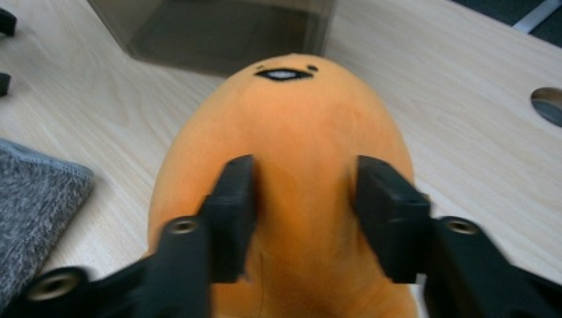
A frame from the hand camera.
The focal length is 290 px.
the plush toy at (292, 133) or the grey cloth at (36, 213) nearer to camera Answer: Checking the plush toy at (292, 133) against the grey cloth at (36, 213), the one with less depth is the plush toy.
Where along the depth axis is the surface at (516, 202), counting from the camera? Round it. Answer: Along the camera's viewing axis, the surface at (516, 202) is 20cm out.
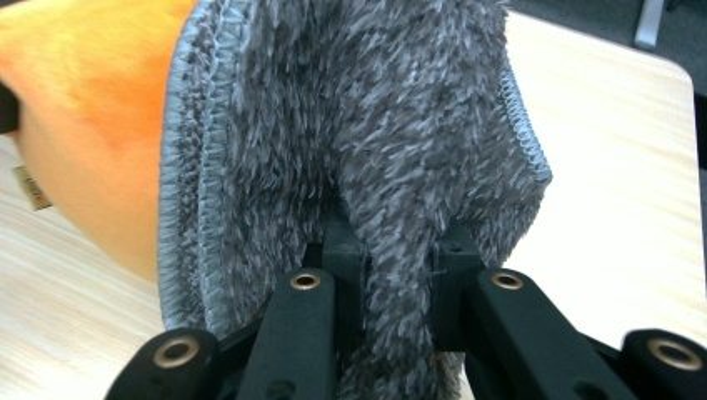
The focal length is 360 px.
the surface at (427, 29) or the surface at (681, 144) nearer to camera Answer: Checking the surface at (427, 29) against the surface at (681, 144), the one with less depth is the surface at (427, 29).
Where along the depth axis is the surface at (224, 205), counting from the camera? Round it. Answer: Along the camera's viewing axis, the surface at (224, 205) is 7cm out.
